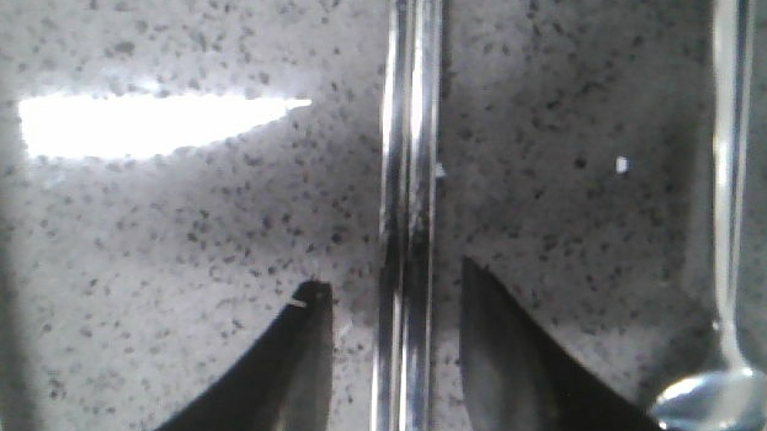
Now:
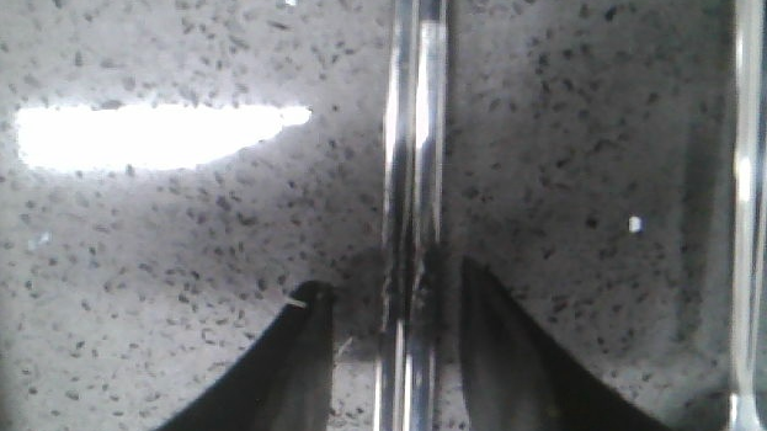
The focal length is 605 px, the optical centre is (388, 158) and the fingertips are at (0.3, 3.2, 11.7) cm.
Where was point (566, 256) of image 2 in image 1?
[556, 196]
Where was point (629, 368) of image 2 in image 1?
[617, 306]
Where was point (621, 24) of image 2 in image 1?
out of view
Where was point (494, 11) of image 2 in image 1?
out of view
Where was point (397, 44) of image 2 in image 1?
out of view
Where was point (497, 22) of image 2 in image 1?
out of view
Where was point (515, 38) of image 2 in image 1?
out of view
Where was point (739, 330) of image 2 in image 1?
[721, 268]
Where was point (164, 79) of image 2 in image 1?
[174, 22]
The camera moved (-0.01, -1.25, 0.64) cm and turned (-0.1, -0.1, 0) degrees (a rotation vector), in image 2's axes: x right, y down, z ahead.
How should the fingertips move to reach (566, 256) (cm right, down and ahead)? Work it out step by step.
Match in image 1: (556, 196)
Lens distortion: small
With the camera's turn undone = (556, 196) rotated by (0.1, 0.1, 0) degrees = (557, 195)
Parallax in y = 195 − 256 = -61 px
Pixels from centre = 195 − 158 = 37 px
Depth = (focal length × move down − pixels from centre × move ahead) ÷ parallax = (605 × (-1.25) − 37 × 0.64) ÷ (-61) = (-756.25 − 23.68) ÷ (-61) = -779.93 ÷ (-61) = 12.8 cm
Right of the camera = (x − centre x) × depth ÷ focal length = (566 − 388) × 12.8 ÷ 605 = 3.8 cm
Down from the camera = (y − centre y) × depth ÷ focal length = (256 − 158) × 12.8 ÷ 605 = 2.1 cm
Offset = (right, down, depth) − fingertips = (3.8, 2.1, 12.8) − (0.3, 3.2, 11.7) = (3.5, -1.1, 1.1) cm
Between the fingers? maybe
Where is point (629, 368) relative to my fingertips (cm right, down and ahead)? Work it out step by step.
Match in image 1: (617, 306)
Lens distortion: small
With the camera's turn undone = (617, 306) rotated by (0.1, 0.1, 0) degrees = (618, 305)
Parallax in y = 305 − 368 = -63 px
Pixels from centre = 305 − 158 = 147 px
Depth = (focal length × move down − pixels from centre × move ahead) ÷ parallax = (605 × (-1.25) − 147 × 0.64) ÷ (-63) = (-756.25 − 94.08) ÷ (-63) = -850.33 ÷ (-63) = 13.5 cm
Right of the camera = (x − centre x) × depth ÷ focal length = (629 − 388) × 13.5 ÷ 605 = 5.4 cm
Down from the camera = (y − centre y) × depth ÷ focal length = (368 − 158) × 13.5 ÷ 605 = 4.7 cm
Offset = (right, down, depth) − fingertips = (5.4, 4.7, 13.5) − (0.3, 3.2, 11.7) = (5.1, 1.5, 1.8) cm
Between the fingers? no
